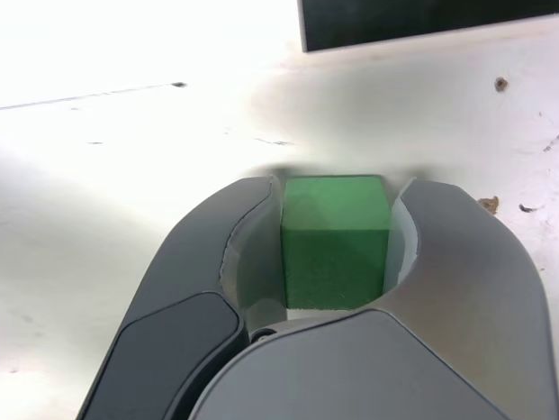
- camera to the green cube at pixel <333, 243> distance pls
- roughly 12.0 cm
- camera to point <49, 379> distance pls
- roughly 27.9 cm
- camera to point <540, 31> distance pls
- roughly 12.4 cm
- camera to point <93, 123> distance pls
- roughly 15.9 cm
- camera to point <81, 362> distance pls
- roughly 26.0 cm
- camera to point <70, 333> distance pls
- roughly 24.4 cm
